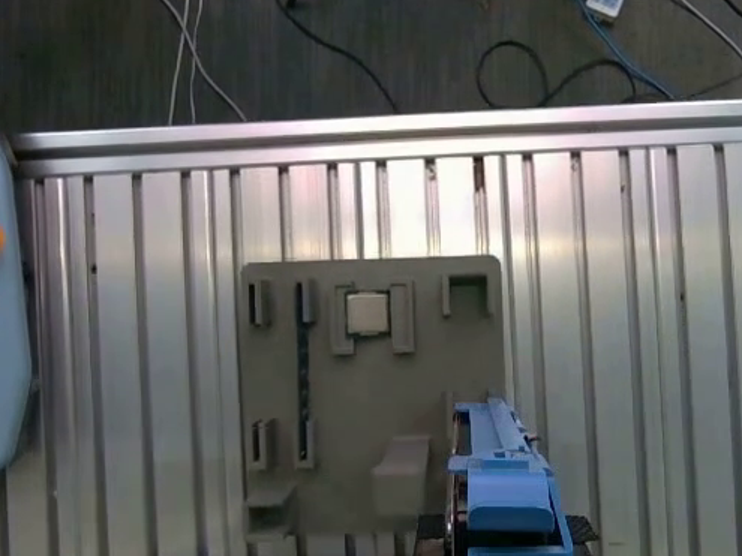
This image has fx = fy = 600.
Operator: In the real world, how wide is the small square chip located at column 363, row 313? Round it.
Robot: 0.03 metres.
Operator: Work out how far the small square chip located at column 363, row 313 is from the camera's viewpoint. Round it.
Robot: 0.47 metres.
Operator: Report the depth value at the grey fixture plate located at column 376, row 384. Round it.
Robot: 0.47 metres.
